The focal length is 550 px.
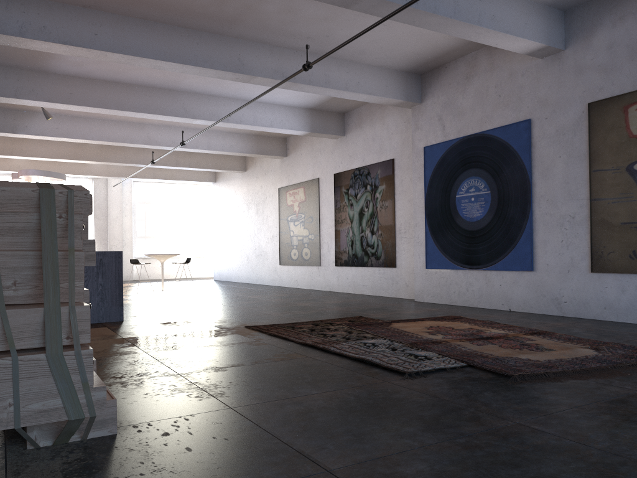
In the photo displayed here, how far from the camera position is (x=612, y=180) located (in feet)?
21.7

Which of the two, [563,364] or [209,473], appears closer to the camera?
[209,473]

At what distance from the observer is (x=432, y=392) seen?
343 centimetres

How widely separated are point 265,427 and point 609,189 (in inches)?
218

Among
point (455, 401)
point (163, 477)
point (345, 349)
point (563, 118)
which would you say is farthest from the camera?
point (563, 118)

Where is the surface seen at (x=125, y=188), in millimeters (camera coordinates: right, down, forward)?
(-8073, -2345, 20584)

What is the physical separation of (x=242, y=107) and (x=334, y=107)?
3.21 metres

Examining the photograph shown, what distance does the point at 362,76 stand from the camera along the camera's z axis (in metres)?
8.98

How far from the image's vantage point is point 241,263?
1759 centimetres

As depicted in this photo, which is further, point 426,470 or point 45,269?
point 45,269

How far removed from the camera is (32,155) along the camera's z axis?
14.1 metres

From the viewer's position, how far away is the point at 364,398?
3.31m

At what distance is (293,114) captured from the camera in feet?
37.9

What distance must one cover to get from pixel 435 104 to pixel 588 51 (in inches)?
112

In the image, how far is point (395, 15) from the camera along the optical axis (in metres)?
6.04

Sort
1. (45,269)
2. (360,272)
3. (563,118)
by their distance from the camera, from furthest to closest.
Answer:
(360,272)
(563,118)
(45,269)

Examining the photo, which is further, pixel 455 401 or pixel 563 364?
pixel 563 364

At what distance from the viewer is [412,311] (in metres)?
8.13

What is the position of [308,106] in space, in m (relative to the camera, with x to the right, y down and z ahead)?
(-0.70, -3.03, 11.57)

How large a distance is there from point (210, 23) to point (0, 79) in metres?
3.98

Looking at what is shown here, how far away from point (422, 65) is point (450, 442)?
776 cm

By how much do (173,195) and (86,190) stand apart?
1987 cm

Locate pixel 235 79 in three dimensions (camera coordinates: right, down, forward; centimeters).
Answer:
(-158, -253, 815)
